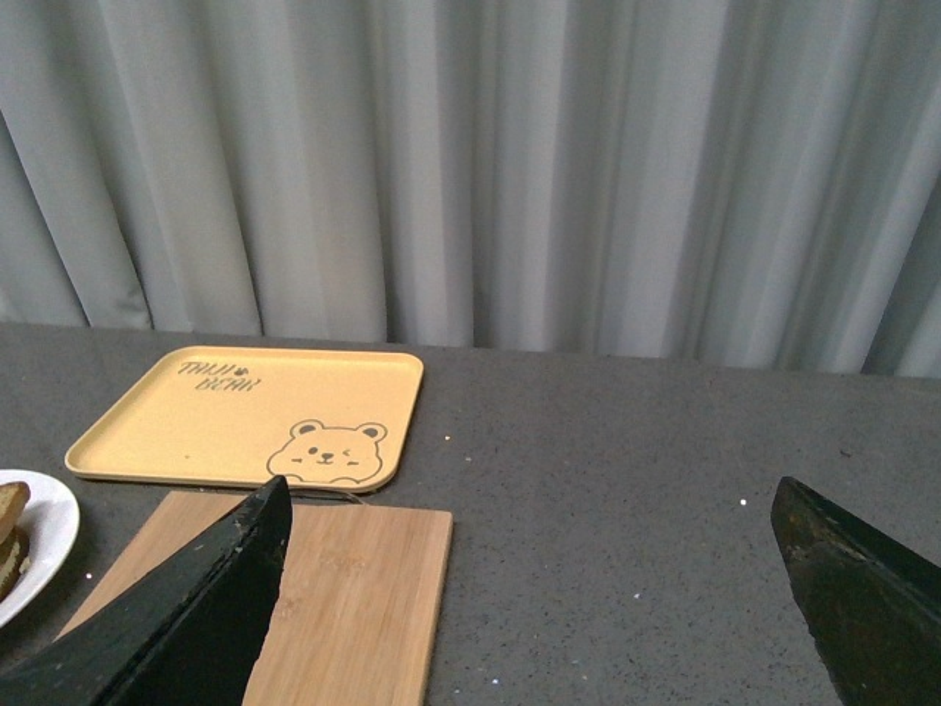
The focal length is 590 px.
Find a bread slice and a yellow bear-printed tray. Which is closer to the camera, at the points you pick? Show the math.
Bread slice: at (15, 547), depth ≈ 42.6 cm
Yellow bear-printed tray: at (216, 415), depth ≈ 61.0 cm
Comparison: 42.6 < 61.0
Closer: bread slice
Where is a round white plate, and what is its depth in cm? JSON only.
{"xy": [50, 515], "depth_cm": 45.2}
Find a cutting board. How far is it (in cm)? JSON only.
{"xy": [350, 636], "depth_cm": 36.4}
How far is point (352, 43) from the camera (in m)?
0.581
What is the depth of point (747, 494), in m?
0.507
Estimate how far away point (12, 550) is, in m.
0.423
